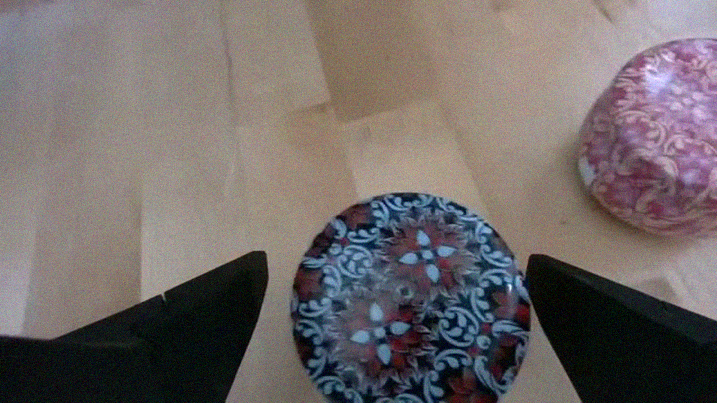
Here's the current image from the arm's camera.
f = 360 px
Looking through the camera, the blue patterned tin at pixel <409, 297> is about 4 inches away.
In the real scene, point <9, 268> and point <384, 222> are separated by 7 inches, point to point.
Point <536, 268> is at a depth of 4 inches.
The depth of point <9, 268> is 6 inches.
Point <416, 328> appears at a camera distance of 3 inches.
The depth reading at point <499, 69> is 7 inches.
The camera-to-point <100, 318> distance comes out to 6 inches.
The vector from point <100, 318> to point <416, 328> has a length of 5 inches.
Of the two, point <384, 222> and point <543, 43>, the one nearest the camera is point <384, 222>.
